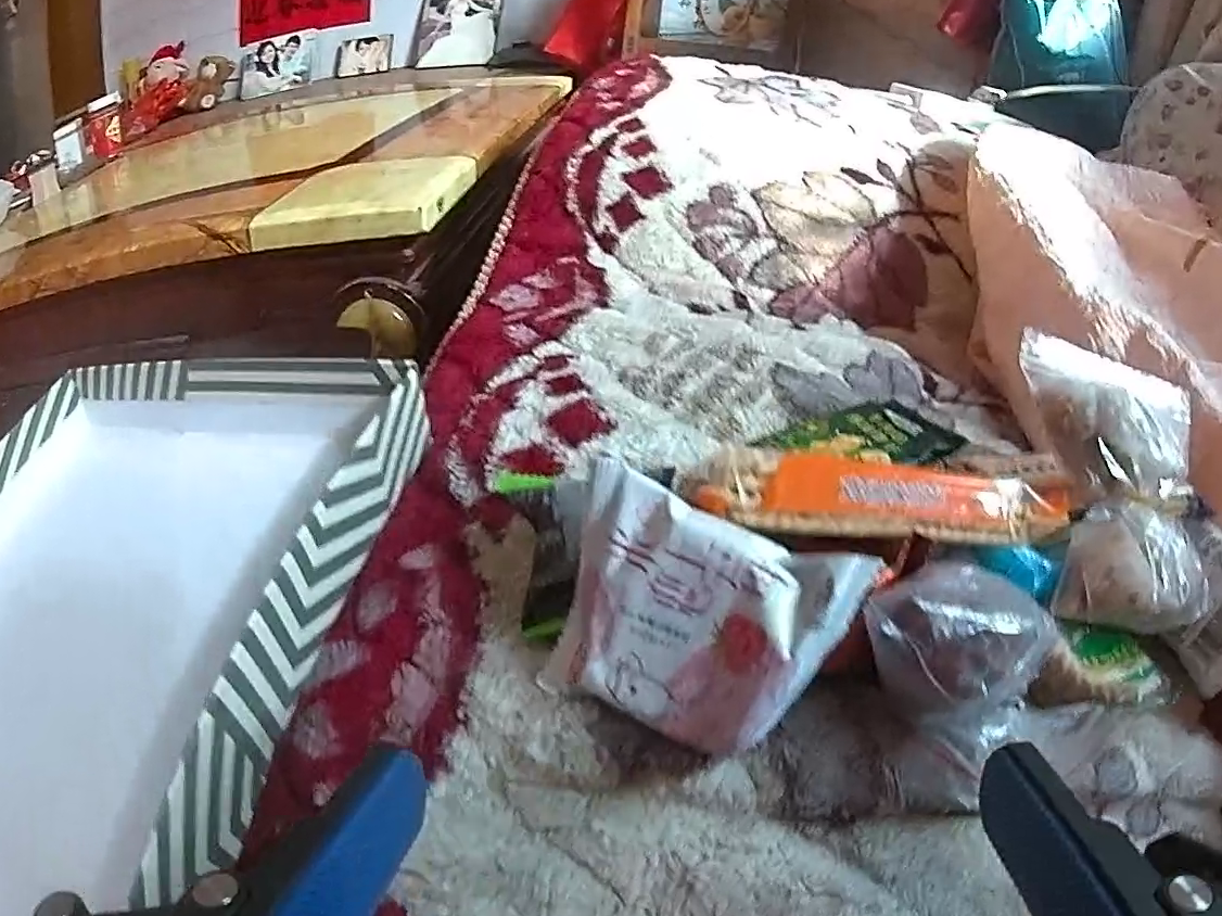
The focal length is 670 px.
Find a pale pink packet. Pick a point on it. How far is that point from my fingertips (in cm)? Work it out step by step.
Where the fingertips would meet: at (699, 729), depth ≈ 13.1 cm
Pale pink packet: at (700, 628), depth ≈ 15.8 cm
Ahead = object depth − fingertip depth = 15.8 − 13.1 = 2.7 cm
Right of the fingertips ≈ 0.0 cm
Down from the fingertips ≈ -1.7 cm
Distance = √(ahead² + right² + down²) = √(2.7² + 0.0² + (-1.7)²) = 3.2 cm
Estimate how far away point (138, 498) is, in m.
0.205
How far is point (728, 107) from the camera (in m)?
0.437
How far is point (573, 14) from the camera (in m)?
1.109
